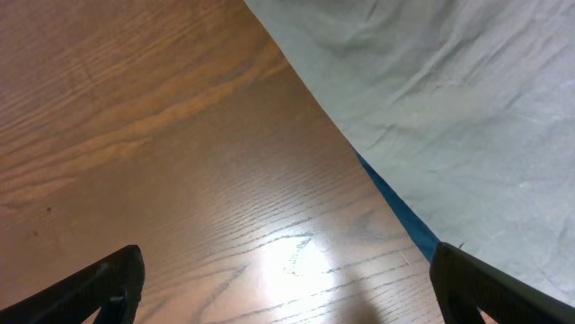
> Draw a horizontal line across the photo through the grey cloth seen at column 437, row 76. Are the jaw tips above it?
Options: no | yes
no
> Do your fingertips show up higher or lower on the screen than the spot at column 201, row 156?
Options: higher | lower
lower
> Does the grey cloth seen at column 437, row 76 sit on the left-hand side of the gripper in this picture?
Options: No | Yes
No
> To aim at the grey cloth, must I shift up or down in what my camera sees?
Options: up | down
up
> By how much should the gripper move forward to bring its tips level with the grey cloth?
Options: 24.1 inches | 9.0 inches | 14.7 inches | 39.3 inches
9.0 inches
